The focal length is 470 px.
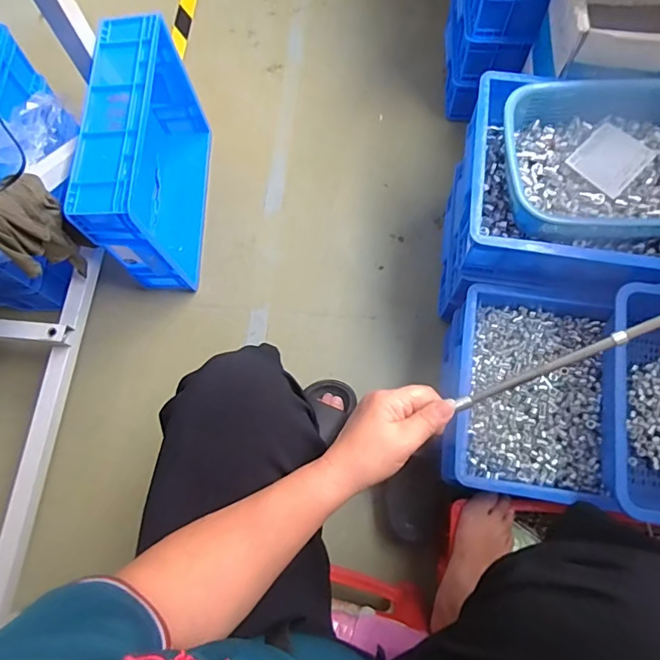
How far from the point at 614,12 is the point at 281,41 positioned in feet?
2.476

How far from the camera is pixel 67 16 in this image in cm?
72.9

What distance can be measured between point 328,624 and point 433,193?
0.842 meters

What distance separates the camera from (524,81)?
730 mm

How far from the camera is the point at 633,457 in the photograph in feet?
2.206

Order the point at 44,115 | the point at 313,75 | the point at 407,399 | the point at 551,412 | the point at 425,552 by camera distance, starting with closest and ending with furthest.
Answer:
the point at 407,399
the point at 551,412
the point at 425,552
the point at 44,115
the point at 313,75

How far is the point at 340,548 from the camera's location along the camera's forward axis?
0.836 m

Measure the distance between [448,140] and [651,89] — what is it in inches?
16.78

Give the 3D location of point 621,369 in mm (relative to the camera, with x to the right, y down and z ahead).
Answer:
(380, 52, 617)

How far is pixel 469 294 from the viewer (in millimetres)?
741

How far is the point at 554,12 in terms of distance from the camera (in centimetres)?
76.4

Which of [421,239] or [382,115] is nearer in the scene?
[421,239]

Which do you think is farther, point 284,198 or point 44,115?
point 284,198

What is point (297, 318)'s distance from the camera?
955mm

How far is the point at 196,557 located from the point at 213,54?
47.16 inches

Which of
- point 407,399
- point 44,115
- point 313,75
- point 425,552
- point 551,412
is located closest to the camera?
point 407,399

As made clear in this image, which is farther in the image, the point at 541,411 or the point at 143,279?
the point at 143,279

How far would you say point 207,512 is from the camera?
40.8 cm

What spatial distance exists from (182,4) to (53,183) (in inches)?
30.78

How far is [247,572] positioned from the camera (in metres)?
0.373

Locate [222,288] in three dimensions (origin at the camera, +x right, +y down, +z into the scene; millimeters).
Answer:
(-224, -87, 986)

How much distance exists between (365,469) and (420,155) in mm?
862

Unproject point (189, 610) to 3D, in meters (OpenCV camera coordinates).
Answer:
(-0.108, 0.214, 0.361)
